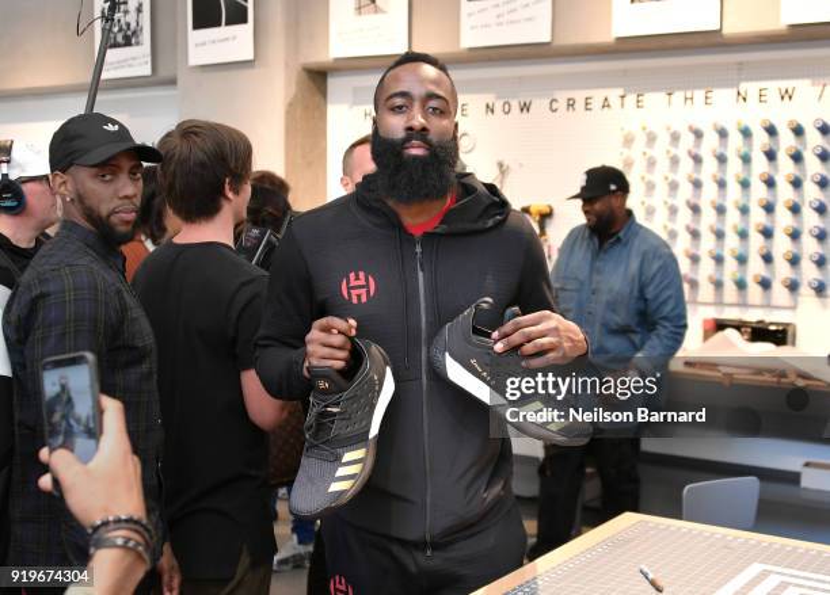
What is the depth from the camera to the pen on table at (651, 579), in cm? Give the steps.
Opposite edges: (640, 566), (663, 592)
True size across the view ≈ 7.4 cm
Size in the image = √((663 − 640)² + (592 − 566)²) = 35 px
Focal length ≈ 910 px
Distance = focal length × true size / size in the image = 910 × 7.4 / 35 = 192.4 cm
